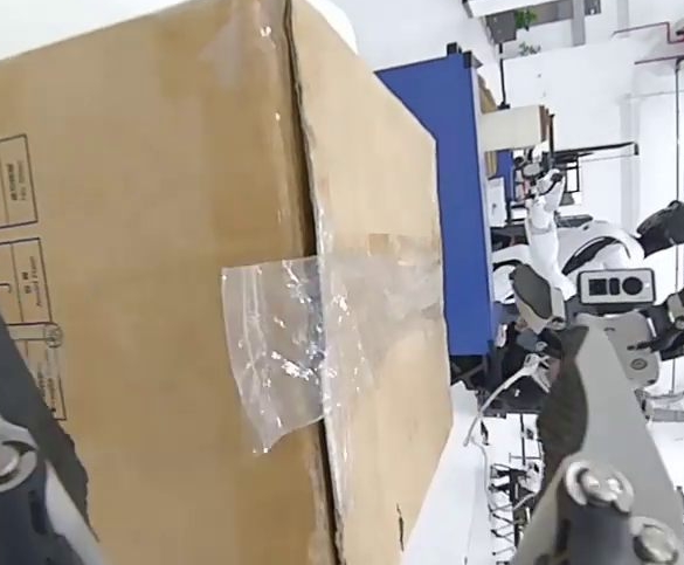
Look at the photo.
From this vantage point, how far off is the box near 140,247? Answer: Approx. 182 millimetres
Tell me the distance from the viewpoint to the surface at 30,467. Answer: Approx. 77 millimetres
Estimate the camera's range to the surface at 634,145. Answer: Approx. 6933 millimetres
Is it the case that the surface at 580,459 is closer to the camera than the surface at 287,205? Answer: Yes
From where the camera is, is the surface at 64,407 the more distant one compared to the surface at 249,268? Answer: Yes
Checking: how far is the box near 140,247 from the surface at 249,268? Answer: Approx. 43 millimetres
